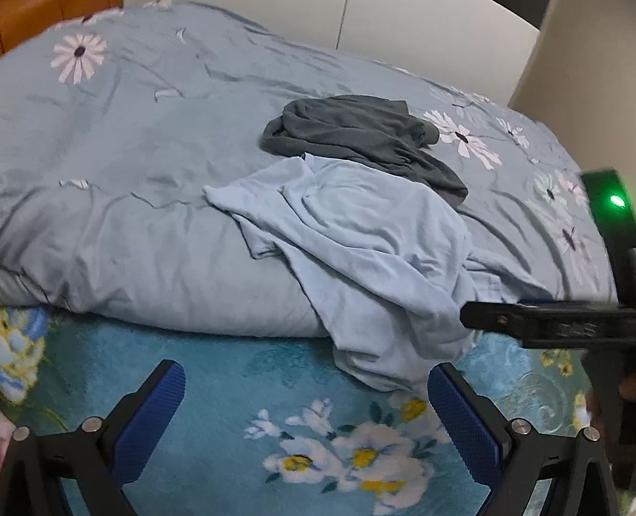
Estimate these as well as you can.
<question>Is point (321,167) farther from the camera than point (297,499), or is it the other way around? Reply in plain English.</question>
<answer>Farther: point (321,167)</answer>
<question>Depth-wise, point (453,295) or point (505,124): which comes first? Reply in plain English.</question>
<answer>Point (453,295) is closest.</answer>
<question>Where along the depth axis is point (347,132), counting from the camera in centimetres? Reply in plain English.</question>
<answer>Close to 41.2 centimeters.</answer>
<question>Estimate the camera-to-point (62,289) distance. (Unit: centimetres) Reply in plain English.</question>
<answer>22.1 centimeters, roughly.</answer>
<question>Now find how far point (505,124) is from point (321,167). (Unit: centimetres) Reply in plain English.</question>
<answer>That's roughly 85.3 centimeters.</answer>
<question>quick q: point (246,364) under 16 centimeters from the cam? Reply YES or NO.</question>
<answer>NO</answer>
